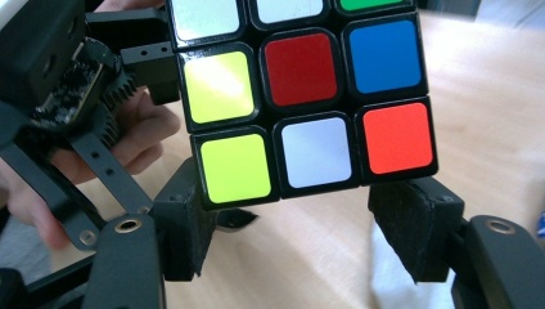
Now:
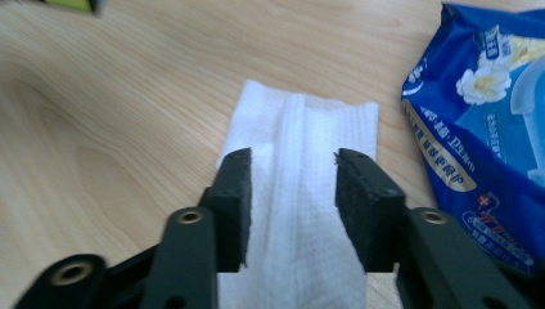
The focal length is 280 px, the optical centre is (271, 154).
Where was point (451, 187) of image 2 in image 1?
out of view
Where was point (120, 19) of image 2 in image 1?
hidden
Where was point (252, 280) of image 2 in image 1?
out of view
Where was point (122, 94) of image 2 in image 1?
hidden
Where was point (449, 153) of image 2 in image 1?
out of view
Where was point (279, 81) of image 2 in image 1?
hidden
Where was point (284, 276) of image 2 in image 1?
out of view
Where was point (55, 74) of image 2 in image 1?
hidden
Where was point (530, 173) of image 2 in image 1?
out of view
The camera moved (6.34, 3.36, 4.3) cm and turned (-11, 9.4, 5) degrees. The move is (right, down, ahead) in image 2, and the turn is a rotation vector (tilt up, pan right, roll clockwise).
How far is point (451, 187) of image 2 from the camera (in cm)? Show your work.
Match in image 1: out of view, so can't triangulate
Estimated depth ≈ 12.6 cm
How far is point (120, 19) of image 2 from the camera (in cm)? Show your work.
Match in image 1: hidden, so can't triangulate
Estimated depth ≈ 25.8 cm
